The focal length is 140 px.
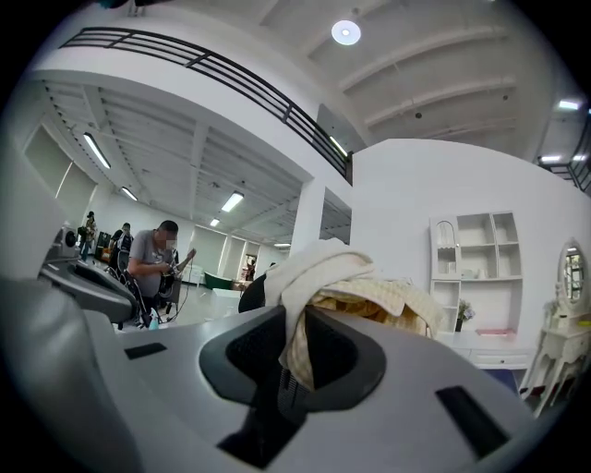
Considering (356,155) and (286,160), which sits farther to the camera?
(356,155)

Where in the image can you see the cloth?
(300,323)

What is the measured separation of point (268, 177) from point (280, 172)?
290mm

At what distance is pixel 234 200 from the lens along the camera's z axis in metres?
2.47

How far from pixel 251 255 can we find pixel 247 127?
16.734 feet

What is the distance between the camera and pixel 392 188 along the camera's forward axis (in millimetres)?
1779

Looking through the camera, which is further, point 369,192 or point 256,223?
point 256,223

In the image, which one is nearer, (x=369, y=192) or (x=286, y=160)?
(x=286, y=160)

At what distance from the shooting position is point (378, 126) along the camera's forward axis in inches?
138.26

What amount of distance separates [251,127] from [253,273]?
550.2 centimetres

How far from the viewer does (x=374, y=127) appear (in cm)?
359.7

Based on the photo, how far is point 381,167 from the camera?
6.566 ft

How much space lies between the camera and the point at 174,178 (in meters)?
2.41

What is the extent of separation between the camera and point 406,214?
1547 mm

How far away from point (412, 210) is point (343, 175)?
5.004 feet

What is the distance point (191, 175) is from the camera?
6.532 ft

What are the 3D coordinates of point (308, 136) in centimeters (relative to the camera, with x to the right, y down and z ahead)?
(22.7, -170.6, 202.7)

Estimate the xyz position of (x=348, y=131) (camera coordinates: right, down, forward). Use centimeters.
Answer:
(153.1, -305.1, 328.1)
